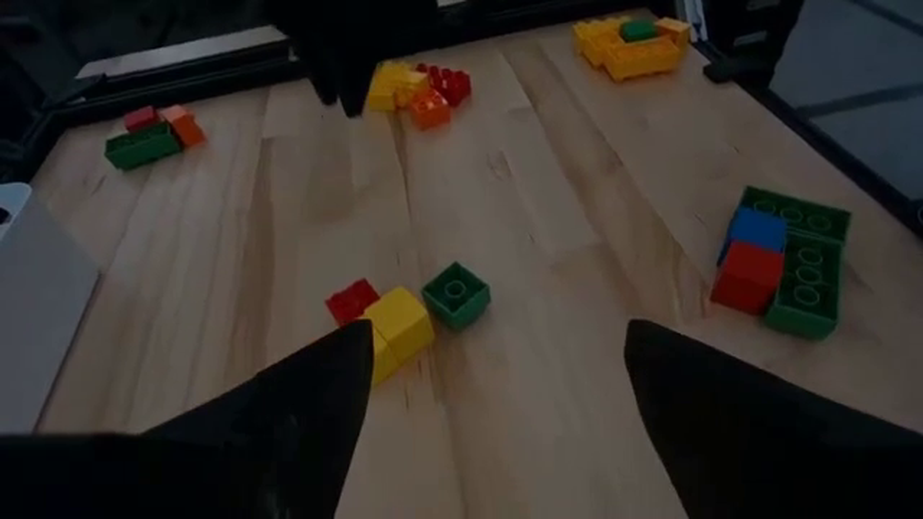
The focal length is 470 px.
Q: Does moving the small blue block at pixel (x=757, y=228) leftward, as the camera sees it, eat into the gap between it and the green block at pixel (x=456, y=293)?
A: yes
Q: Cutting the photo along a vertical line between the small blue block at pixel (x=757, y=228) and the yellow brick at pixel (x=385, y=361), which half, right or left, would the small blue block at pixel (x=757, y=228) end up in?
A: right
